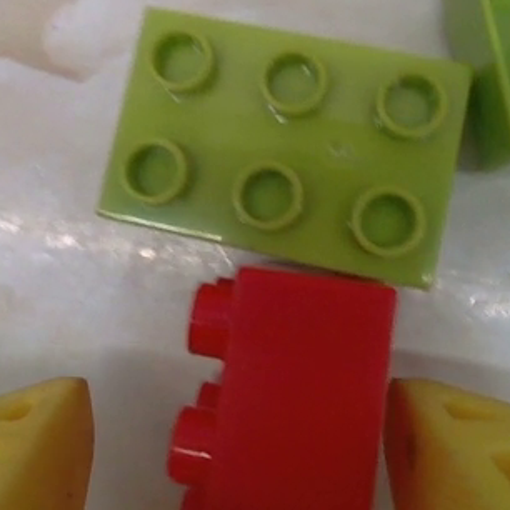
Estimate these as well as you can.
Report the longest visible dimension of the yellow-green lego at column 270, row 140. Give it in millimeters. Looks like 47 mm.
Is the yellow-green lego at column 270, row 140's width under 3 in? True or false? true
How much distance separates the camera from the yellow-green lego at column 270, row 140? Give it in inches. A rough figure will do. The camera is 4 in from the yellow-green lego at column 270, row 140.
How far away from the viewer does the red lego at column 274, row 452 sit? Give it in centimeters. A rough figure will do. It's roughly 8 cm from the lens.
